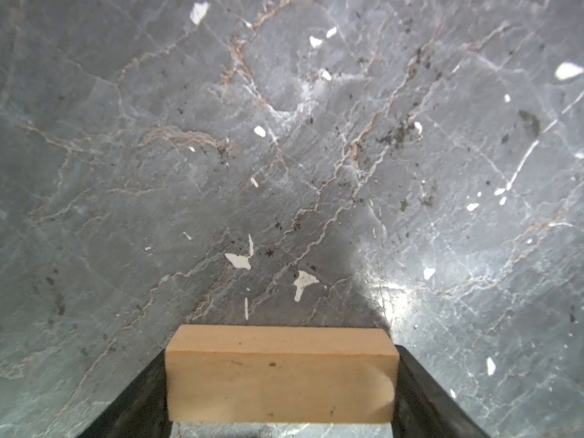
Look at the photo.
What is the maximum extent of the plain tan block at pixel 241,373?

I'd guess 7.5 centimeters.

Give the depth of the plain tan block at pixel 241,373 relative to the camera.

The depth is 8.4 centimeters.

